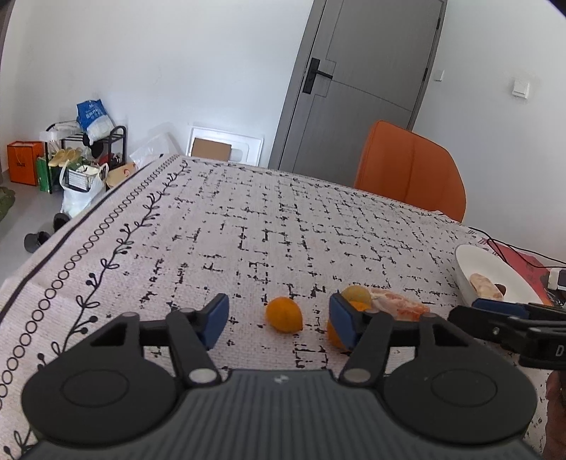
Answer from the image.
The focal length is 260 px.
From the camera's viewpoint, the farther of the tablecloth at pixel (247, 226) and the small orange at pixel (283, 314) is the tablecloth.
Checking the spot at pixel (331, 157) against the spot at pixel (338, 35), the one with less depth is the spot at pixel (338, 35).
The real-world distance between the tablecloth at pixel (247, 226) and the spot at pixel (338, 35) is approximately 1.56 metres.
